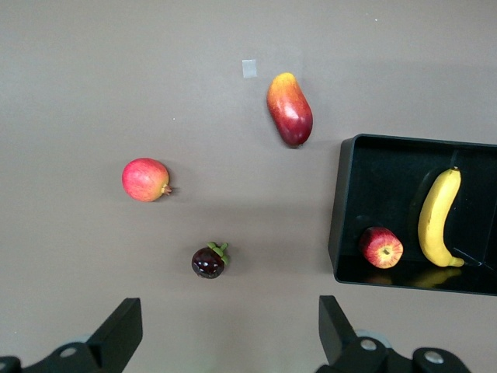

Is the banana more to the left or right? right
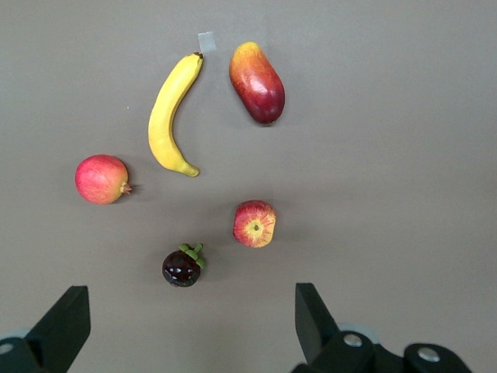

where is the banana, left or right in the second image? left
